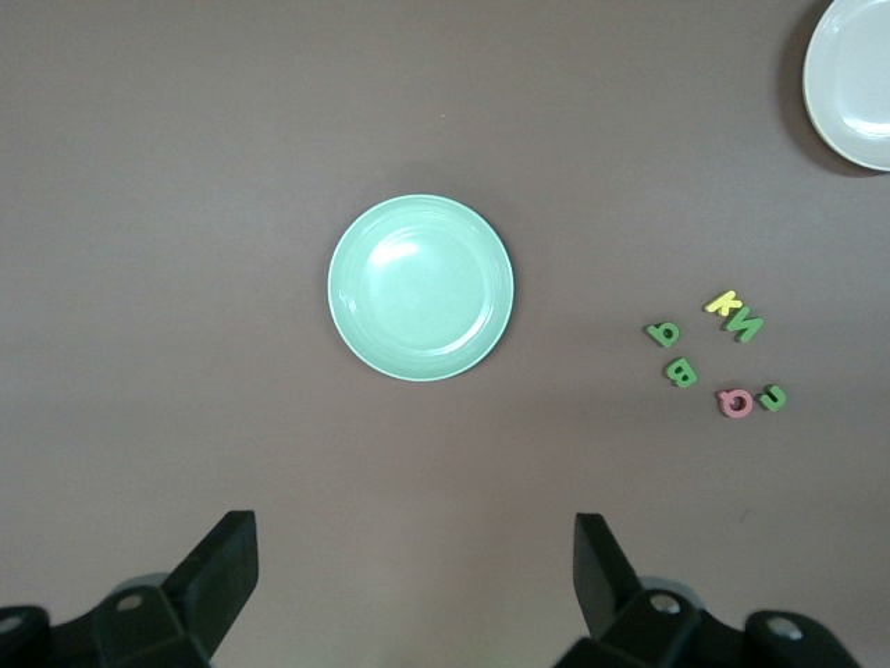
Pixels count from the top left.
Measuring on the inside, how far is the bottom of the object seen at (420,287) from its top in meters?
0.020
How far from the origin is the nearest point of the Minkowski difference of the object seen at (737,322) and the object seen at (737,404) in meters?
0.056
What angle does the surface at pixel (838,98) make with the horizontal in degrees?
11
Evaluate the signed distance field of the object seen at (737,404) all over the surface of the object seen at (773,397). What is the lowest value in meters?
0.009
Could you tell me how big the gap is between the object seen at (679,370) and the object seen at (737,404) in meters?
0.030
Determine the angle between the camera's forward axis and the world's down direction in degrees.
8
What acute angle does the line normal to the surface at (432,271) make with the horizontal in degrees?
89
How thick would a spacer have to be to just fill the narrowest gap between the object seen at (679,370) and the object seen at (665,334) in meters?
0.017
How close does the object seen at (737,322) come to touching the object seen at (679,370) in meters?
0.055
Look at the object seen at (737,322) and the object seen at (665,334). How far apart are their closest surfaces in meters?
0.048
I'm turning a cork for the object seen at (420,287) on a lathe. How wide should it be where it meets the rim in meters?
0.188
